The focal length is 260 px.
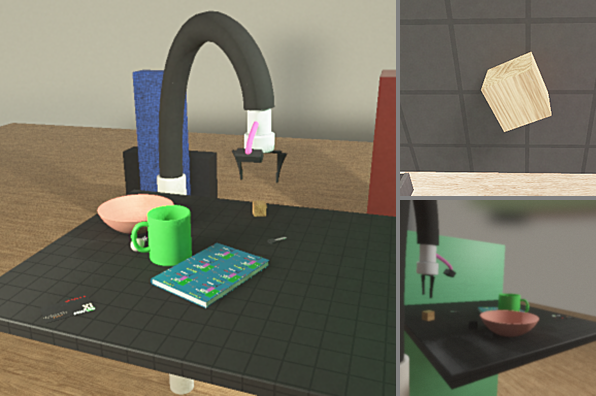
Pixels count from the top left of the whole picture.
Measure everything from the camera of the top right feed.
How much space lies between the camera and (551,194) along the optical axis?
1.32 m

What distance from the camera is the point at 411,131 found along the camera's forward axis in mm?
207

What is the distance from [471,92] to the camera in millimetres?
186

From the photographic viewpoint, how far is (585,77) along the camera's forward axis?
0.17 meters

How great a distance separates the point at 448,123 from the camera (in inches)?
7.88

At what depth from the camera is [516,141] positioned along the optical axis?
202 mm

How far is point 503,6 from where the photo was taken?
15.9 cm

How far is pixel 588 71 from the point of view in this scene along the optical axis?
17.1cm
